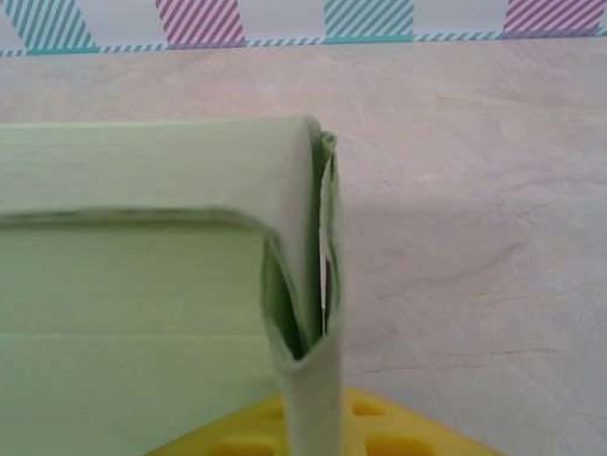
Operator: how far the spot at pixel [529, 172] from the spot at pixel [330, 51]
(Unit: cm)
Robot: Approximately 22.6 cm.
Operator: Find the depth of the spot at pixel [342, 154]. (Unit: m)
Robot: It's 0.352 m away.
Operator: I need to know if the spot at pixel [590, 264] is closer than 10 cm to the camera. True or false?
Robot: False
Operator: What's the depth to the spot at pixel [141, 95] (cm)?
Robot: Somewhere near 43.7 cm.
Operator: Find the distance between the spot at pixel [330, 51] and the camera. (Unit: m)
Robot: Its depth is about 0.449 m.
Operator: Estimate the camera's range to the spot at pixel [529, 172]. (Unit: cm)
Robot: Depth: 31.7 cm.
